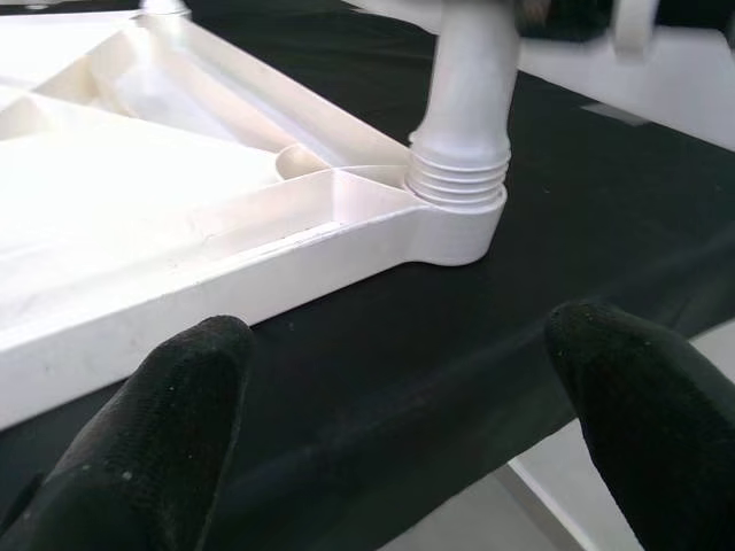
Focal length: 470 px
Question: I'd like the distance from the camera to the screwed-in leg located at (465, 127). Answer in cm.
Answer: 22.2 cm

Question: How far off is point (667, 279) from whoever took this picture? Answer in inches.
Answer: 10.9 in

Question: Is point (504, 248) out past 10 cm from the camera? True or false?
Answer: true

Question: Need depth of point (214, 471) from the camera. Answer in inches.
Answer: 2.9 in

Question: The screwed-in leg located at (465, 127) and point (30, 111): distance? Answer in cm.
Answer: 23.3 cm

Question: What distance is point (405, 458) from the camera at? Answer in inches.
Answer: 7.5 in

